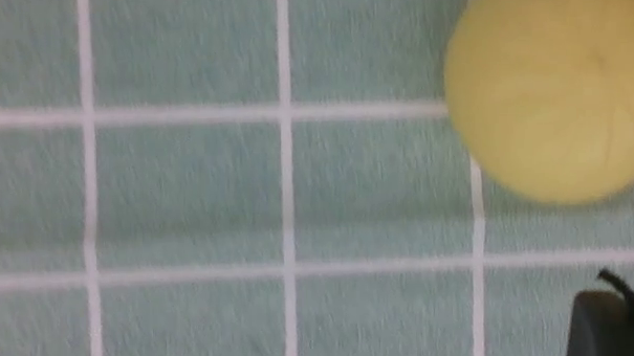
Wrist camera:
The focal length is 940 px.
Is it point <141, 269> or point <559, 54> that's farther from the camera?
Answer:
Point <141, 269>
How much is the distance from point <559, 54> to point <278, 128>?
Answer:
74 mm
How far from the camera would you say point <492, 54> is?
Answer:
209 mm
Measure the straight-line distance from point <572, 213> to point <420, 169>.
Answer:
41 mm
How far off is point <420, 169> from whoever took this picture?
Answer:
244 mm
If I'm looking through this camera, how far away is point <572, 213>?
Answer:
244 mm
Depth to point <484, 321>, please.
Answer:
248 mm
